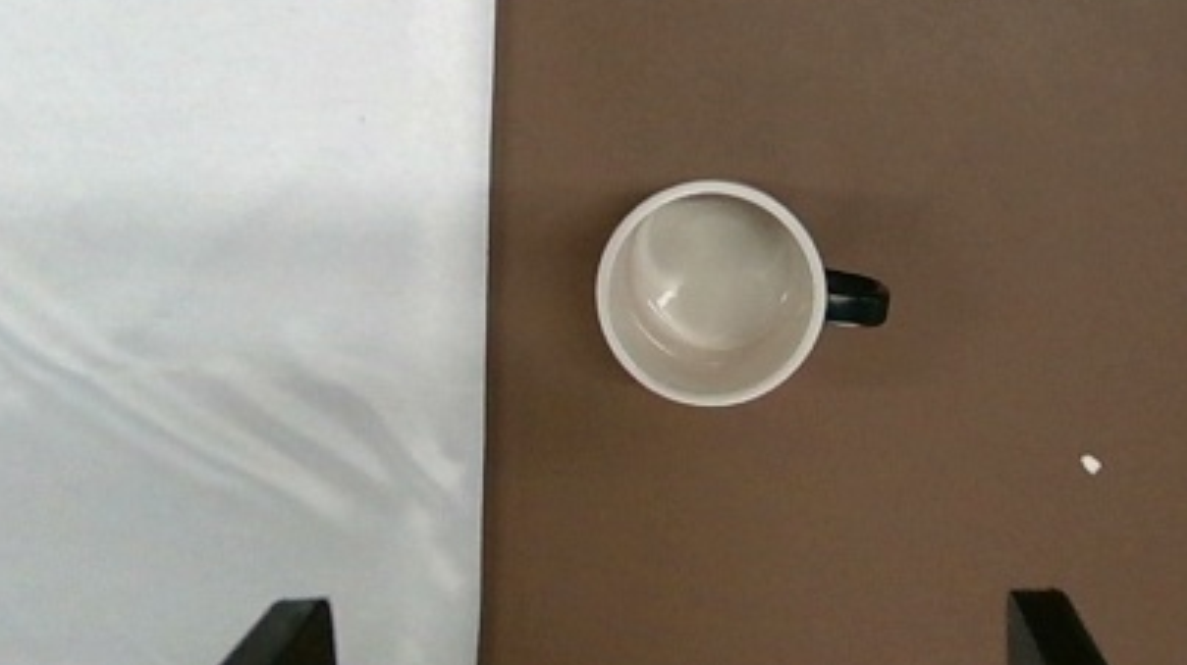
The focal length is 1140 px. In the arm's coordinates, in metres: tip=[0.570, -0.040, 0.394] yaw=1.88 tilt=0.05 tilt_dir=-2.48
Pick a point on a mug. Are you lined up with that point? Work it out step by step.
Mug: pixel (720, 292)
Going straight down, the gripper lands at: (733, 261)
Gap right in the image ~ -0.007 m
Gap up in the image ~ -0.015 m
Image right, in the arm's axes = (cos(yaw), sin(yaw)) = (cos(1.88), sin(1.88)) = (-0.304, 0.953)
Image up, in the arm's axes = (-sin(yaw), cos(yaw)) = (-0.953, -0.304)
Move = gap right * image right + gap up * image up = -0.007 * (-0.304, 0.953) + (-0.015) * (-0.953, -0.304) = (0.016, -0.002) m
Goal = tip + move = (0.570, -0.040) + (0.016, -0.002) = (0.586, -0.042) m
Length of the move = sqrt(0.016**2 + (-0.002)**2) = 0.016 m
Lined up (within 0.02 m)? 0.016 < 0.02, so yes
